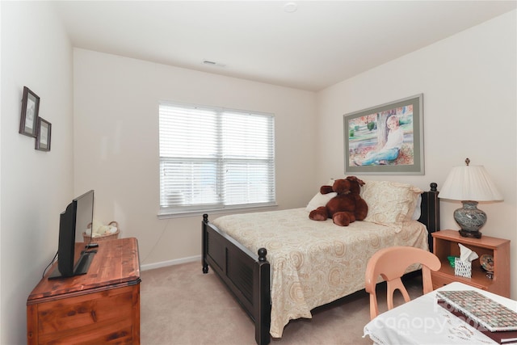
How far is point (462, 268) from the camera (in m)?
2.204
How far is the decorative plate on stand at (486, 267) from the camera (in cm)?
222.7
